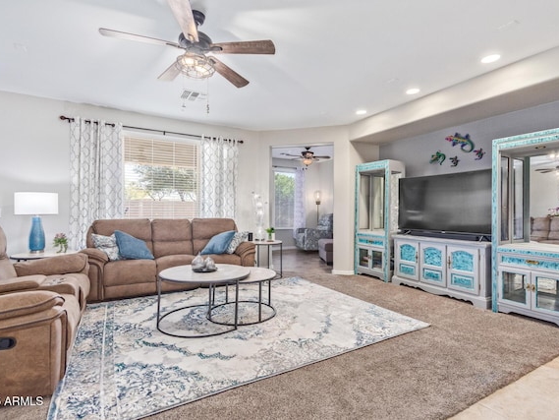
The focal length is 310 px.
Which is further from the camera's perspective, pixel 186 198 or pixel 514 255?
pixel 186 198

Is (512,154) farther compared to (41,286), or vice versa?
(512,154)

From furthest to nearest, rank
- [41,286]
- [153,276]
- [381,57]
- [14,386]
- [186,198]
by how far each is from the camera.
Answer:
1. [186,198]
2. [153,276]
3. [381,57]
4. [41,286]
5. [14,386]

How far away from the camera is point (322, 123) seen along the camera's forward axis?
18.3 ft

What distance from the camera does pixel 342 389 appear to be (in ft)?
6.47

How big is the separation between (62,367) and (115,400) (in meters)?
0.49

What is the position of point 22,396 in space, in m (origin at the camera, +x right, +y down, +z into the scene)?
(-1.50, 1.09, 1.85)

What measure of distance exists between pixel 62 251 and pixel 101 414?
9.77ft

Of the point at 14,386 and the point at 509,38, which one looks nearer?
the point at 14,386

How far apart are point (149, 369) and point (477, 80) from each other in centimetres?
428

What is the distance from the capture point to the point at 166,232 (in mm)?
4796

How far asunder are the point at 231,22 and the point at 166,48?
2.66 feet

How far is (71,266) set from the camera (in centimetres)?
337

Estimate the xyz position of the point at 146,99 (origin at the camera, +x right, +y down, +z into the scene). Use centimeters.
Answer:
(-186, -154, 441)

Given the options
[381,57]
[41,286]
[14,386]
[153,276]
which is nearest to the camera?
[14,386]

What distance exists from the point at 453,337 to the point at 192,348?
229cm

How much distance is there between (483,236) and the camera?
3919 millimetres

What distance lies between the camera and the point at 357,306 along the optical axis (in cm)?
365

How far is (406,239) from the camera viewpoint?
471 cm

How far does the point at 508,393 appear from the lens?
1917mm

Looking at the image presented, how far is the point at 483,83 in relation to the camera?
3.40 m

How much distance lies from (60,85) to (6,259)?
7.22ft

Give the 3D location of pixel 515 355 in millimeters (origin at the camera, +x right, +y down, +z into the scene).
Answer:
(1873, 1154, 2408)
